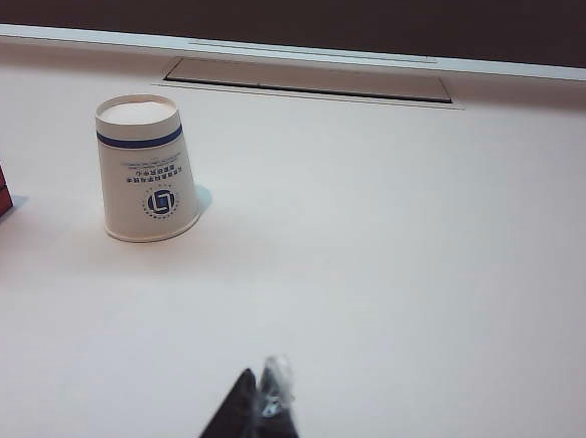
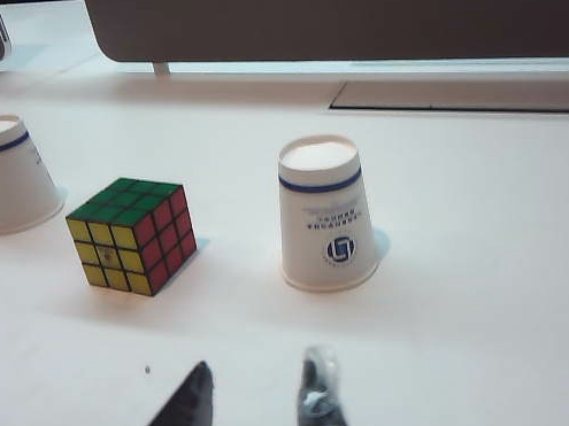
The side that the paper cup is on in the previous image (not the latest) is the left.
